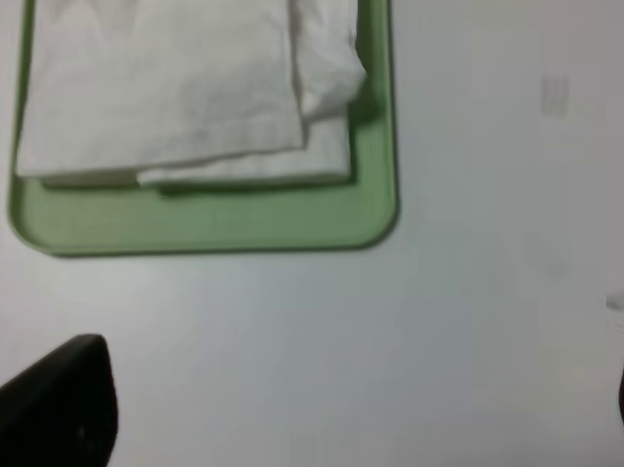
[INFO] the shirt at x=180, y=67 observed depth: 43.8 centimeters
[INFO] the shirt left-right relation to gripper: left
